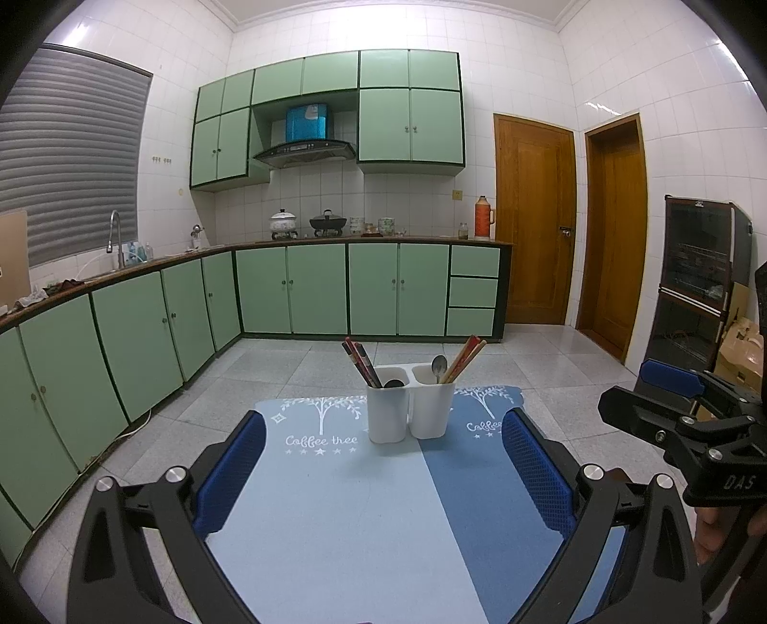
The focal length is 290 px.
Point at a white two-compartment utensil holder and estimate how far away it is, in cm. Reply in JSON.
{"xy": [387, 406], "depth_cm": 45.9}
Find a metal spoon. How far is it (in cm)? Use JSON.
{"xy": [437, 363], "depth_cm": 51.5}
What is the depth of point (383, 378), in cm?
50.5
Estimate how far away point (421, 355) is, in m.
2.019
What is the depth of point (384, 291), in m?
2.112
